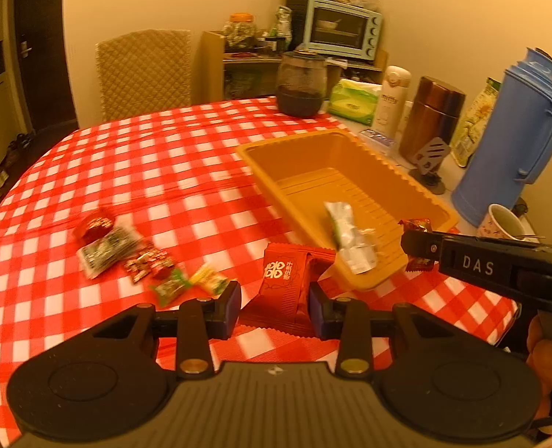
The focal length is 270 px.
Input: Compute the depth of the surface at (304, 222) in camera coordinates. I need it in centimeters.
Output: Roughly 28.5cm
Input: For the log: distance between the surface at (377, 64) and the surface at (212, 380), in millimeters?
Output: Roughly 1614mm
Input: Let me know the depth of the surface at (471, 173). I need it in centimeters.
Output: Roughly 40.8cm
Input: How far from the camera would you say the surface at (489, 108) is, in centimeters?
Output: Roughly 50.0cm
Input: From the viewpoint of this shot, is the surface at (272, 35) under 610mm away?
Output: Nope
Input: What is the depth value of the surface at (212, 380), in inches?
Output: Roughly 2.2in
